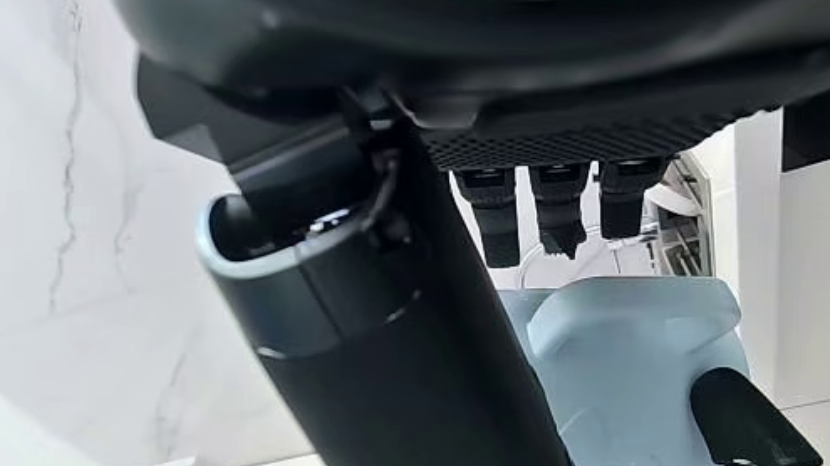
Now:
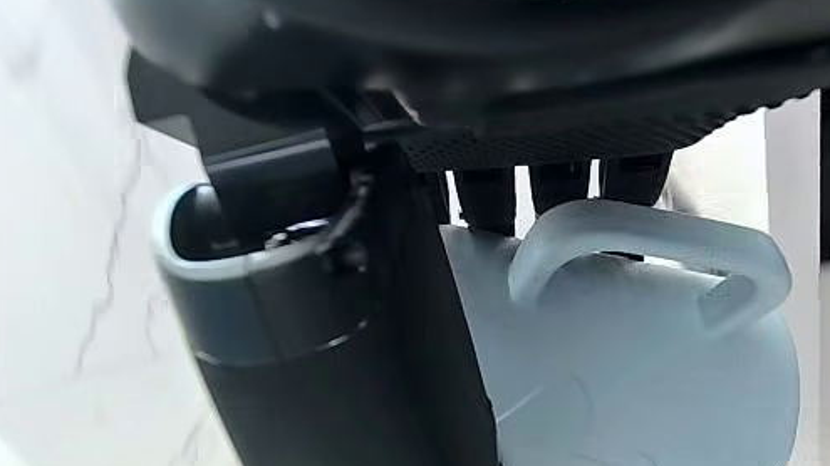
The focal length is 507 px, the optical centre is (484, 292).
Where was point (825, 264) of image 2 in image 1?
[785, 174]
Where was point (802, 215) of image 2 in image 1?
[766, 121]
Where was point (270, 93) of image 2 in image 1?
on the gripper
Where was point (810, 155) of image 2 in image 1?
hidden
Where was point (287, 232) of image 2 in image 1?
moved
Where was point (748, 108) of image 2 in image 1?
on the gripper
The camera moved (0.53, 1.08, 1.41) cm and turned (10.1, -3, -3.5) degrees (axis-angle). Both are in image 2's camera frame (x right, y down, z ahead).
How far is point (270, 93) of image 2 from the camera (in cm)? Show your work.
Match in image 1: it moves with the camera, so can't triangulate
Estimated depth ~ 5.4 cm
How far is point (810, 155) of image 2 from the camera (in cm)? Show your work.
Match in image 1: hidden, so can't triangulate
Estimated depth ~ 38.8 cm
